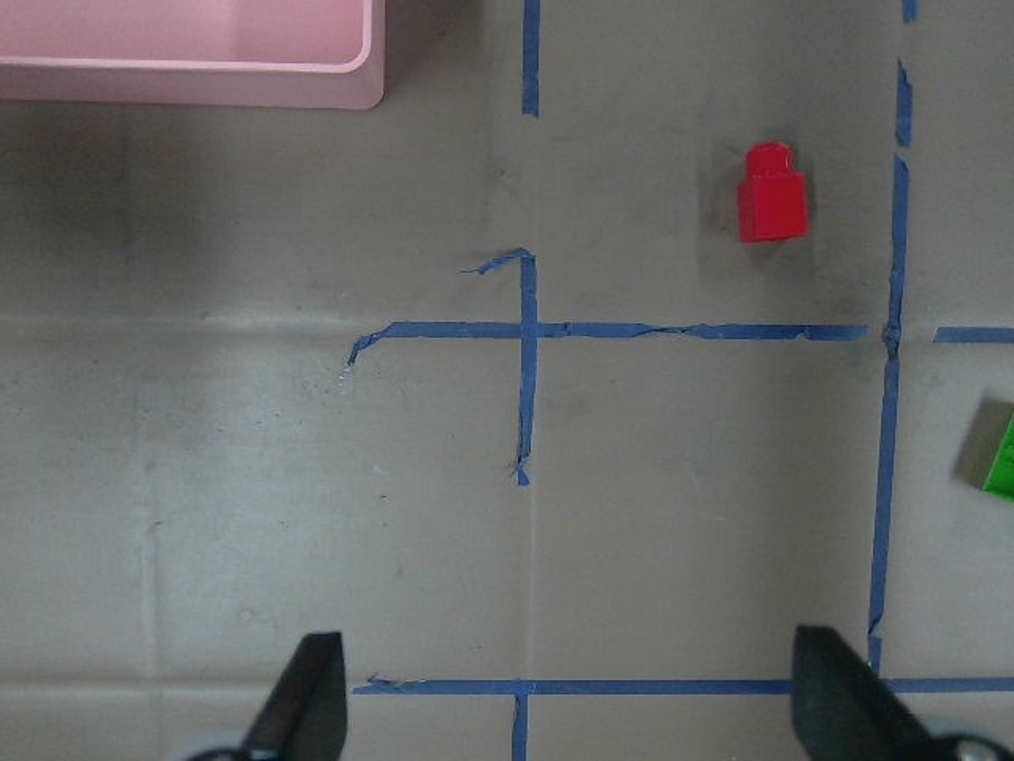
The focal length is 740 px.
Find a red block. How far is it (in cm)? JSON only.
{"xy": [772, 191], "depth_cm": 44.1}
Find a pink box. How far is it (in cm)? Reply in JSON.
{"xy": [206, 32], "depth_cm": 45.3}
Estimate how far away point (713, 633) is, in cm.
49.9
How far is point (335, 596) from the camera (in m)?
0.49
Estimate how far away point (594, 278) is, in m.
0.47
